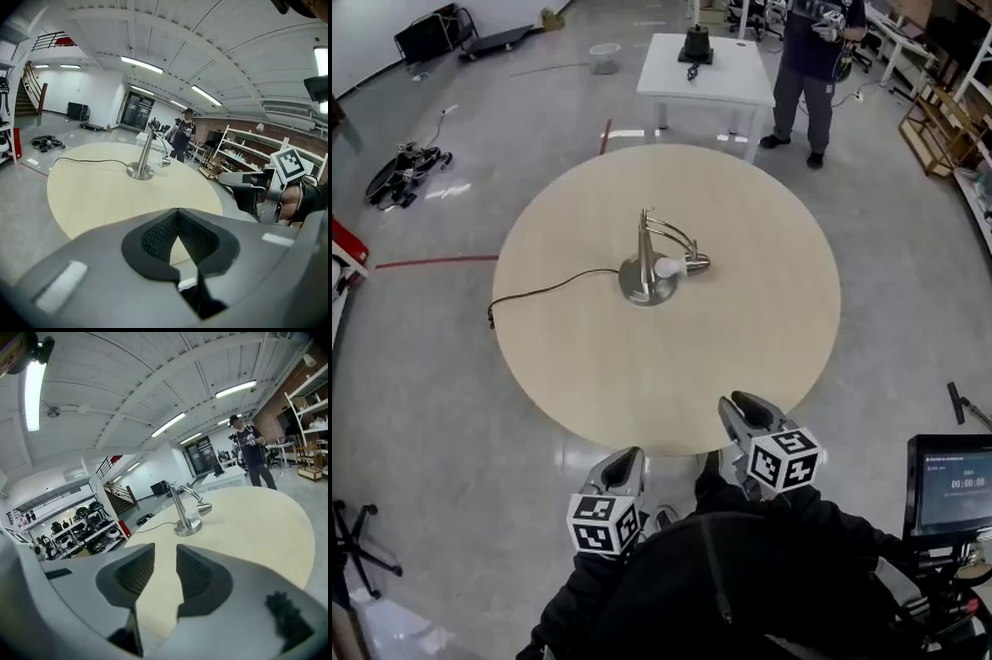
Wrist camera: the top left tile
measured depth of the point at (128, 122): 5.39 metres
the lamp at (143, 163) distance from lens: 0.51 metres
deeper of the point at (88, 137) and the point at (123, 196): The point at (88, 137)
depth reading for the point at (132, 152): 0.84 metres
which farther the point at (243, 142) vs the point at (179, 80): The point at (179, 80)
the point at (141, 76) camera range: 3.62 metres
